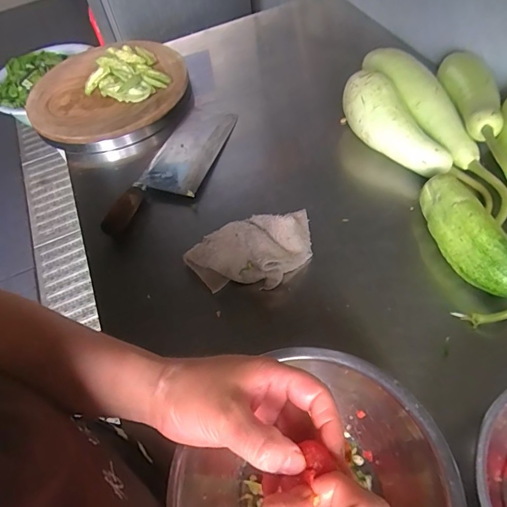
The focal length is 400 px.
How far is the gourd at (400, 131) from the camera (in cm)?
64.9
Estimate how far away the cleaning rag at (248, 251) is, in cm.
55.9
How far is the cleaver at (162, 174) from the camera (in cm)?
70.5
